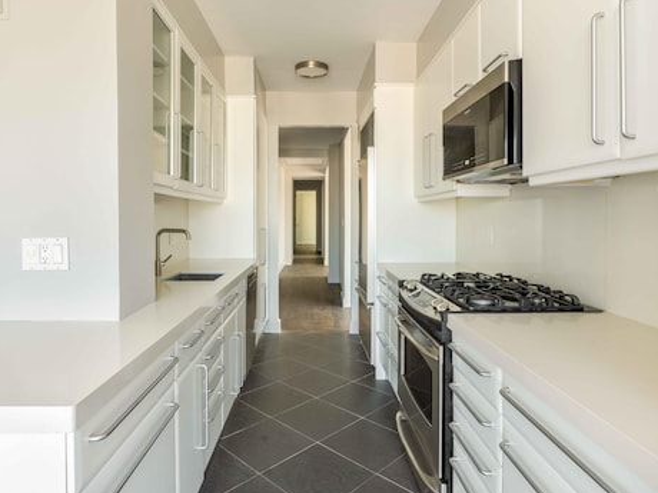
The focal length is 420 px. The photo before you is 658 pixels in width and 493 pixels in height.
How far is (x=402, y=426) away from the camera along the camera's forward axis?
2.36 metres

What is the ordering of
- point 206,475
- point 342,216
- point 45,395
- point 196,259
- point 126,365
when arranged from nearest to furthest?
point 45,395
point 126,365
point 206,475
point 196,259
point 342,216

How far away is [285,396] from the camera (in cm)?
303

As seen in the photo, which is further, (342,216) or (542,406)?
(342,216)

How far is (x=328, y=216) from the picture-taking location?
8.60m

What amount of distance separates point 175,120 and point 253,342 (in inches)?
81.4

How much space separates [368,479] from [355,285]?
2.64 m

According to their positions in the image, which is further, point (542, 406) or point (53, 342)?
point (53, 342)

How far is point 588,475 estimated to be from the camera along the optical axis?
0.84 m

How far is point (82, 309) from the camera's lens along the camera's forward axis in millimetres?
1535

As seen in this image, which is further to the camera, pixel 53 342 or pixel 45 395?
pixel 53 342

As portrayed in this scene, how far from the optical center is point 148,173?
182cm

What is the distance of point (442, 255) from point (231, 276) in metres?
1.72

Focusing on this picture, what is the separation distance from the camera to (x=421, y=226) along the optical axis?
136 inches

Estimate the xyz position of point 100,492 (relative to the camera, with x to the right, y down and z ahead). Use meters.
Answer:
(-0.53, 0.56, 0.97)

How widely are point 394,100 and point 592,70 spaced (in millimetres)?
2375

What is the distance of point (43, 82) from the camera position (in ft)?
4.88

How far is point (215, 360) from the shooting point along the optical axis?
2124mm

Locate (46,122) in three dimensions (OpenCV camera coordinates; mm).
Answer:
(-1036, -457, 1499)

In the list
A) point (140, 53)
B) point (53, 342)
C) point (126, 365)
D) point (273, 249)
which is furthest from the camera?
point (273, 249)

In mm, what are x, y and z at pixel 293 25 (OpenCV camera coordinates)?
(-275, -1720, 3199)

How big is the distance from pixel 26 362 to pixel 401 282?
6.03ft

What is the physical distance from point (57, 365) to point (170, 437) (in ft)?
1.77
